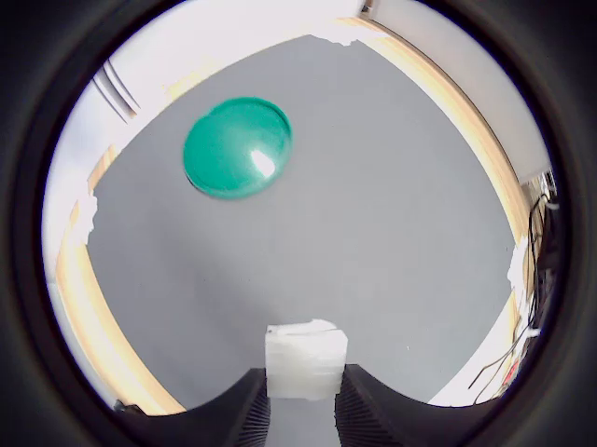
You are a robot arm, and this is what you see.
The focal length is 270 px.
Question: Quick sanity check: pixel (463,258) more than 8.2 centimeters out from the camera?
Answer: yes

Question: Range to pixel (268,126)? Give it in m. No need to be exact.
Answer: 0.19

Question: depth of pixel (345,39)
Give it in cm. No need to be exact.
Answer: 21

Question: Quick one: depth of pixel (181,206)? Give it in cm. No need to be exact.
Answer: 18

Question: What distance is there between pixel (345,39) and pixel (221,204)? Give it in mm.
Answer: 240

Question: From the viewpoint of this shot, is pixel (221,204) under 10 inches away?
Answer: yes

